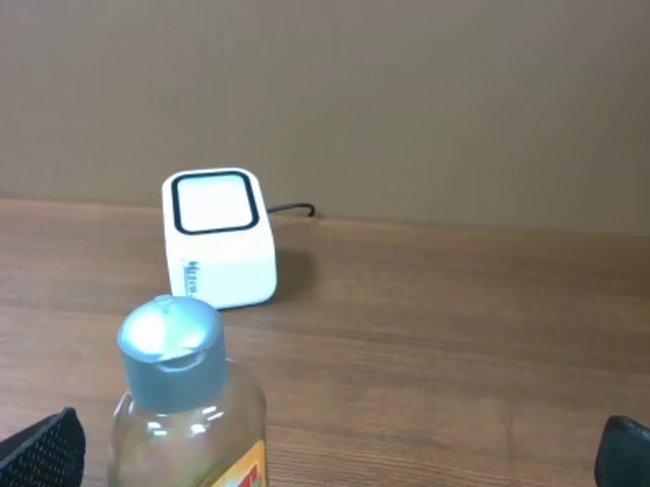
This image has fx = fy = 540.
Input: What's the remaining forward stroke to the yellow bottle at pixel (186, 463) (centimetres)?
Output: 5 cm.
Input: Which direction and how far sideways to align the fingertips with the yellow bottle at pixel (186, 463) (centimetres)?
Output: 5 cm to the left.
